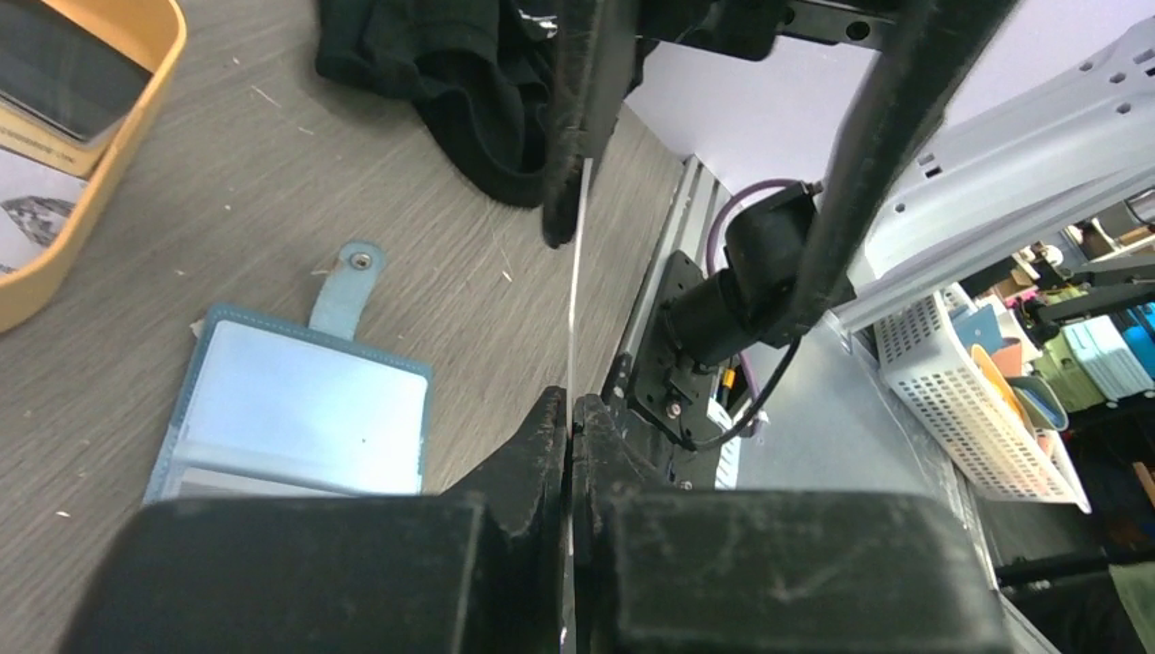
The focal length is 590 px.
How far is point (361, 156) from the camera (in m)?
0.353
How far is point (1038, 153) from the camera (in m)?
0.316
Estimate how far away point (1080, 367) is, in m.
3.414
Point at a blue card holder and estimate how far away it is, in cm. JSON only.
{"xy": [298, 421], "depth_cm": 24.3}
